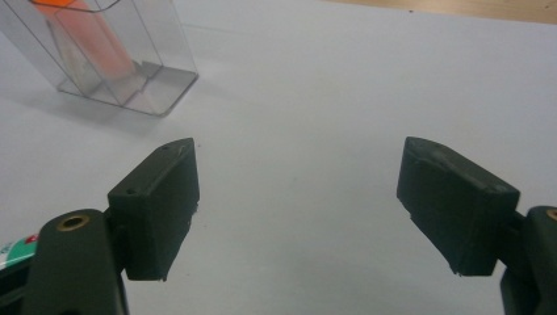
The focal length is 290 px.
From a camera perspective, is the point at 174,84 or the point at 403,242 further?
the point at 174,84

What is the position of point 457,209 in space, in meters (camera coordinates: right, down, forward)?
(0.048, 0.014, 0.076)

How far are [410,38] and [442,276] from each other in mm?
213

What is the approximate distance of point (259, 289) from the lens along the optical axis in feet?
0.480

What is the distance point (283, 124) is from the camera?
213mm

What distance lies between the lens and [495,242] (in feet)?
0.234

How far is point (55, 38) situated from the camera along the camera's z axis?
19.5cm

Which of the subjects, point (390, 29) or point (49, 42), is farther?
point (390, 29)

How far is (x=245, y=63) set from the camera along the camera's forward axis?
0.260 meters

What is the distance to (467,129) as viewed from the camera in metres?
0.196

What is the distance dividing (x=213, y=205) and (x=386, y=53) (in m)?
0.199

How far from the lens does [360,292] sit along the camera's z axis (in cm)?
14.2

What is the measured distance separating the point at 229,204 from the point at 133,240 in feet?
0.352

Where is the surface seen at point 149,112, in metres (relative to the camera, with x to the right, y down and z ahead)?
(-0.102, -0.037, 0.227)

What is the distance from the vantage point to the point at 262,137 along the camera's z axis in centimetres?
20.7

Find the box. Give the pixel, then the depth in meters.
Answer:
(112,59), 0.189 meters

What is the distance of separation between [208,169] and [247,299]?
8.7cm

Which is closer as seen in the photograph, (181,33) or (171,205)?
(171,205)
